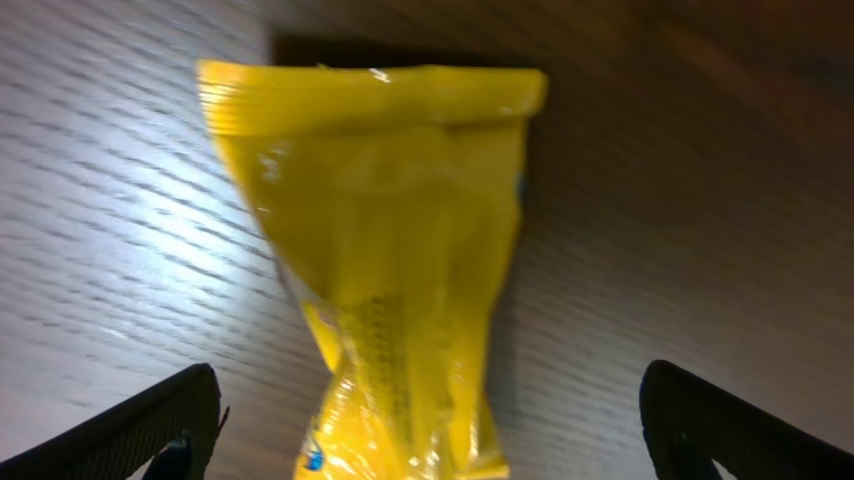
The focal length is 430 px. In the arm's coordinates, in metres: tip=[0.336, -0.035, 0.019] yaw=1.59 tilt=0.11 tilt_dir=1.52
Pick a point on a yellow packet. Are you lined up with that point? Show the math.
Yellow packet: pixel (375, 154)
Spot straight below the gripper: (421, 391)
Error right in the image ≈ -0.008 m
Error up in the image ≈ 0.051 m
Image right, in the arm's axes = (cos(yaw), sin(yaw)) = (cos(1.59), sin(1.59)) = (-0.019, 1.000)
Image up, in the arm's axes = (-sin(yaw), cos(yaw)) = (-1.000, -0.019)
Move = error right · image right + error up · image up = -0.008 · (-0.019, 1.000) + 0.051 · (-1.000, -0.019) = (-0.051, -0.009) m
Target = tip + move = (0.336, -0.035) + (-0.051, -0.009) = (0.285, -0.044) m
Length of the move = √((-0.051)² + (-0.009)²) = 0.052 m
Lined up (within 0.02 m)? 0.052 ≥ 0.02, so no
